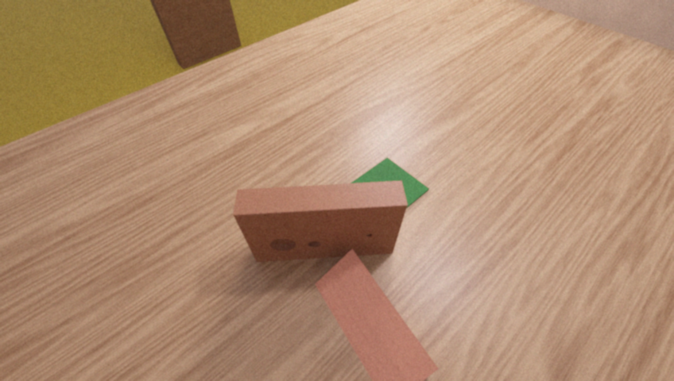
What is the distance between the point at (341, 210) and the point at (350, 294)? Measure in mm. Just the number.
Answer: 82
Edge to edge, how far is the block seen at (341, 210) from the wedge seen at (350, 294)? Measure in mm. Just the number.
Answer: 7
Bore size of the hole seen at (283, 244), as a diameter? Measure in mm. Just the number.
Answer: 24
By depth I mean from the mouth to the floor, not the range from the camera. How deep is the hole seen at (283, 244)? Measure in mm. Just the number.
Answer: 7
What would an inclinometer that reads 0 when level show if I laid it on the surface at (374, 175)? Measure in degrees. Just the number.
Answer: 0
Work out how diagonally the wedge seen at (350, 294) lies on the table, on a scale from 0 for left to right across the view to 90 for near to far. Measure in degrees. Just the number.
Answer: 58
